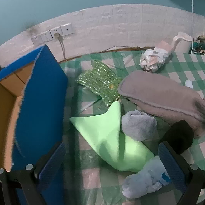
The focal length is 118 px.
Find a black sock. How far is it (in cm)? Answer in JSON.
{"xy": [179, 135], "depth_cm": 17.0}
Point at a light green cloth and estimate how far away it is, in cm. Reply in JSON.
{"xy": [108, 133], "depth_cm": 19.0}
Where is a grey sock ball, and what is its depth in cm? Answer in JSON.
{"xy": [138, 125], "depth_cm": 17.8}
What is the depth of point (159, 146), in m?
0.104
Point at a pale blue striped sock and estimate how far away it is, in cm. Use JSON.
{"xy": [143, 183], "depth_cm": 13.4}
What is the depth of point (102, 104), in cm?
23.8
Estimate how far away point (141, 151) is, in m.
0.191
